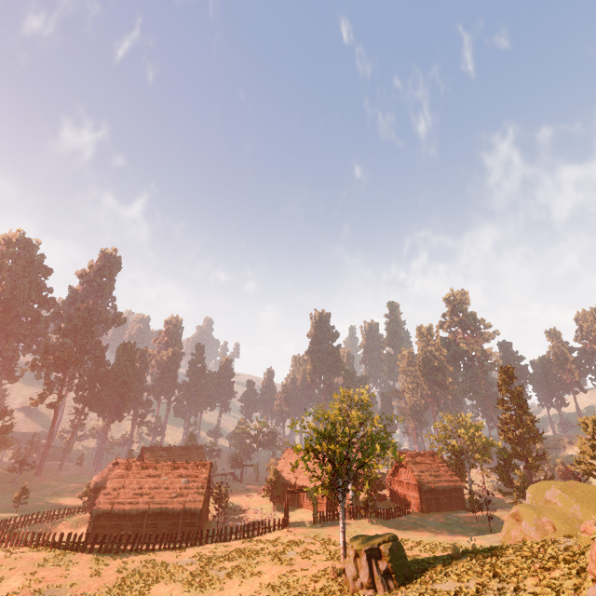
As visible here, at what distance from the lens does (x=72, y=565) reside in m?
22.2

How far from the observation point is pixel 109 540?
2494 cm

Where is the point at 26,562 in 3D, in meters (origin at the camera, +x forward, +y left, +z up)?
(21.42, 19.51, -19.05)

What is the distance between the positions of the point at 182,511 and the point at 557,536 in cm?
3615

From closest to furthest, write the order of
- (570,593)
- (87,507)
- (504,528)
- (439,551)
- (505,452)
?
(570,593) < (504,528) < (439,551) < (87,507) < (505,452)

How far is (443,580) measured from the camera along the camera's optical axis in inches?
610

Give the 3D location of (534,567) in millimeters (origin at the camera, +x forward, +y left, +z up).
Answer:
(14031, -11115, -12694)

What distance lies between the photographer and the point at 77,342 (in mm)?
70625

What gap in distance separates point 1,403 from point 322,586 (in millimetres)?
89679

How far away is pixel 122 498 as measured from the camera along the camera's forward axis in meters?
35.9

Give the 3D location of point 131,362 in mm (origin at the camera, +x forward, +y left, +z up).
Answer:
(77438, 43196, -16818)

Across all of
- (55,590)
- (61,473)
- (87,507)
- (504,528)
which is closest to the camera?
(55,590)

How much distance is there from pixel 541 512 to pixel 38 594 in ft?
111

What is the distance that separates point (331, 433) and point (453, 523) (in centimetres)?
3055

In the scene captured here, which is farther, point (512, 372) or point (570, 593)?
point (512, 372)

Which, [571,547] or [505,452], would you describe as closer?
[571,547]

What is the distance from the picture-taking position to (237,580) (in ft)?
69.5

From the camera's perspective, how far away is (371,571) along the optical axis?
53.6 feet

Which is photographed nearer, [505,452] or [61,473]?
[505,452]

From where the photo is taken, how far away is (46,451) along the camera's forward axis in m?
60.3

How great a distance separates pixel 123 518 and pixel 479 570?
37395mm

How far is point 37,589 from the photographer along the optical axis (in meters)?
19.0

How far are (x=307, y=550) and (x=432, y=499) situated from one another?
29.2m
